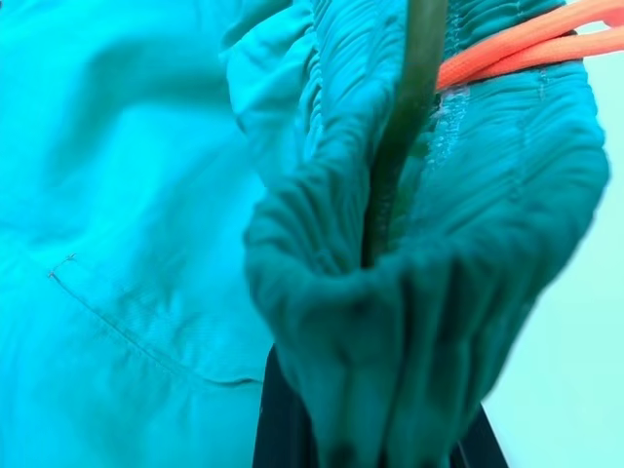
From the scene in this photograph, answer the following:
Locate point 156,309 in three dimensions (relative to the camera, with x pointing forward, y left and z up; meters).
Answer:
(0.122, 0.049, -0.024)

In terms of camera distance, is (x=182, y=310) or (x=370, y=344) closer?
(x=370, y=344)

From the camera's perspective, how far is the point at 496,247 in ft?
0.237

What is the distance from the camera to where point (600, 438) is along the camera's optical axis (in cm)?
15.9

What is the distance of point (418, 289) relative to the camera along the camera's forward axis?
0.065 meters

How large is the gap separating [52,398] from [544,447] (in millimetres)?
185

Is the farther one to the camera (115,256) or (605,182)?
(115,256)

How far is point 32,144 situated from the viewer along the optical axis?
135 mm

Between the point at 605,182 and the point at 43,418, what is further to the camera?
the point at 43,418

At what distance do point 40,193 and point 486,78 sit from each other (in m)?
0.146

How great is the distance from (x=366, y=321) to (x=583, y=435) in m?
0.158

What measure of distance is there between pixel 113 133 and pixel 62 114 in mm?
19

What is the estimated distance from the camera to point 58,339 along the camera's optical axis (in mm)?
126

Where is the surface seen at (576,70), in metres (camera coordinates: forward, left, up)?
(0.078, -0.055, 0.034)

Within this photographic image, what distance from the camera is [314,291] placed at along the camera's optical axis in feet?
0.209

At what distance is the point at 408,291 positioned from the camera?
65mm

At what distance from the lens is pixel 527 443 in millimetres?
153

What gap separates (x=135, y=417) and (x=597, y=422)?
7.16 inches

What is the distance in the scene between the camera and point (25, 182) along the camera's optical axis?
135 millimetres

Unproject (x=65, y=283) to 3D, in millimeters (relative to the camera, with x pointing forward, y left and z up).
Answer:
(129, 83, -17)

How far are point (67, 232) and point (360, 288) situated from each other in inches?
4.60
